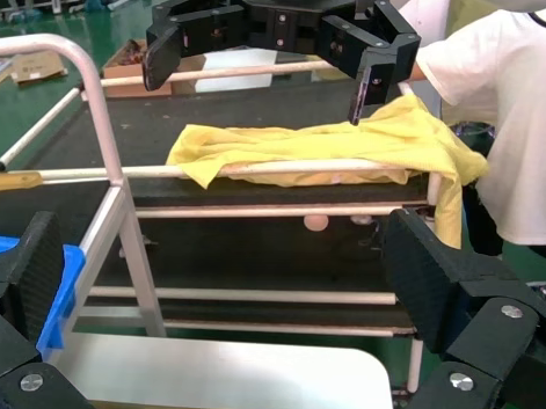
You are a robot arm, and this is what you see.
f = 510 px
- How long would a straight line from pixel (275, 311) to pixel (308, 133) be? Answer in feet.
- about 1.6 ft
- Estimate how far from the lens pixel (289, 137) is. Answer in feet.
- about 4.0 ft
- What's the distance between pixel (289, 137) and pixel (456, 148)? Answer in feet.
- about 1.2 ft
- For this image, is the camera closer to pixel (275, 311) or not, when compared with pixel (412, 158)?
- no
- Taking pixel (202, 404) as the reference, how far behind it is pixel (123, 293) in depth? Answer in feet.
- about 2.2 ft
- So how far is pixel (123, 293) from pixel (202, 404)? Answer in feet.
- about 2.4 ft
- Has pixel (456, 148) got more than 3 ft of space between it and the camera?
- yes
